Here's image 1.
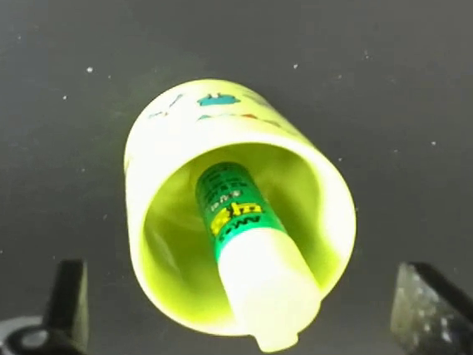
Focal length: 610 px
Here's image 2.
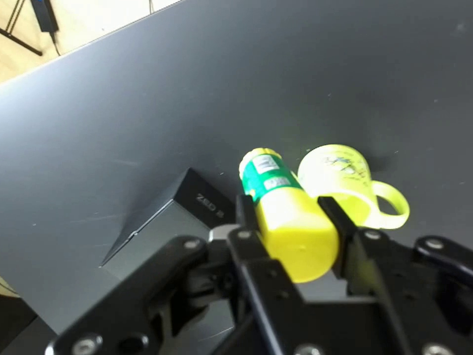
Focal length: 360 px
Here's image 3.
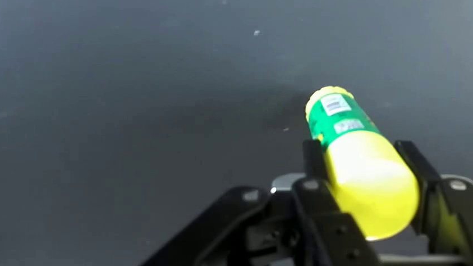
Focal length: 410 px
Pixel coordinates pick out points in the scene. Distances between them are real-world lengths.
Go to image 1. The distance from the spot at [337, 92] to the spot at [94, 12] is thirteen centimetres.
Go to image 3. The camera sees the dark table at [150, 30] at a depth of twenty-six centimetres.
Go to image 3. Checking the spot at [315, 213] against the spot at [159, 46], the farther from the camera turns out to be the spot at [159, 46].
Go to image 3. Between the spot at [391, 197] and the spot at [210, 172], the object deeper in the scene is the spot at [210, 172].
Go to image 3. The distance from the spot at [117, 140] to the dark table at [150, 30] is seven centimetres.
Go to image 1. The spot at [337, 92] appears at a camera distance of thirty-two centimetres.
